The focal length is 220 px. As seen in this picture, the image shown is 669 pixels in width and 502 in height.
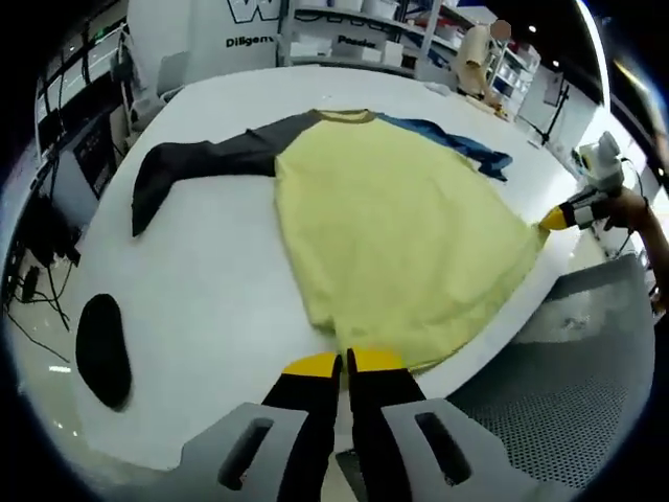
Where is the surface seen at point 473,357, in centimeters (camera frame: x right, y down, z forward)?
(11.7, 9.3, 15.3)

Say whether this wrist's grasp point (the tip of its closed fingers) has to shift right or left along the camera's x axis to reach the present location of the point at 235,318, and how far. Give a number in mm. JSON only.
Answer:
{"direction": "left", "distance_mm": 76}

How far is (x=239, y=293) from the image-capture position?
16.1 centimetres

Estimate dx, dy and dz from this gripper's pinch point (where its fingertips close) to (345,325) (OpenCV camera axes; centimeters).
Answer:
(0.7, 0.3, 3.0)

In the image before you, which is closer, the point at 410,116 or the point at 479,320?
the point at 479,320

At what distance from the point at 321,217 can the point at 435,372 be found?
0.565 feet

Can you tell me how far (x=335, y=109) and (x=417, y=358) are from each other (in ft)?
1.520

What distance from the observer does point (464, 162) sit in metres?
0.343

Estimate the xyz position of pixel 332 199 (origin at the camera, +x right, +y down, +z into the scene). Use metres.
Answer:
(-0.007, -0.054, 0.228)

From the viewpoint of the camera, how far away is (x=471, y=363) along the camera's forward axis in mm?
149

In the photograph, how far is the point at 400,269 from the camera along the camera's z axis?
0.191m

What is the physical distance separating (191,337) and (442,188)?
33.2 centimetres

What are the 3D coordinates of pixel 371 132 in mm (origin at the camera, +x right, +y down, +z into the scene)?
(56, -207, 345)

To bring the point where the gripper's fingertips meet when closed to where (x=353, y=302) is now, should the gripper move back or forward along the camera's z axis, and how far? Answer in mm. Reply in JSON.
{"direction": "forward", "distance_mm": 43}

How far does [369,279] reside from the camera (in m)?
0.181

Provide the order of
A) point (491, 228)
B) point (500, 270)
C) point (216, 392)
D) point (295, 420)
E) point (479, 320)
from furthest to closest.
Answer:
point (491, 228)
point (500, 270)
point (479, 320)
point (216, 392)
point (295, 420)

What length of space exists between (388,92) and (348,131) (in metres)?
0.437

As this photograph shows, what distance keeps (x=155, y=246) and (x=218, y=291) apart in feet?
0.326

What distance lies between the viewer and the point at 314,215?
211 millimetres

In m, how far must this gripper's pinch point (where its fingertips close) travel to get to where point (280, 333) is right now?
0.048

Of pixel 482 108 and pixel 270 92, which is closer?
pixel 270 92

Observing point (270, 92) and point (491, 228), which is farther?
point (270, 92)

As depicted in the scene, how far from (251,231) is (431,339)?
0.181 meters

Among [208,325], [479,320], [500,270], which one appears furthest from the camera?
[500,270]

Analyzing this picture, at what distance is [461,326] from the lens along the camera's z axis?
16.6cm

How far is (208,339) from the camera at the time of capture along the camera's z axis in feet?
0.444

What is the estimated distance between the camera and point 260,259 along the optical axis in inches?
7.11
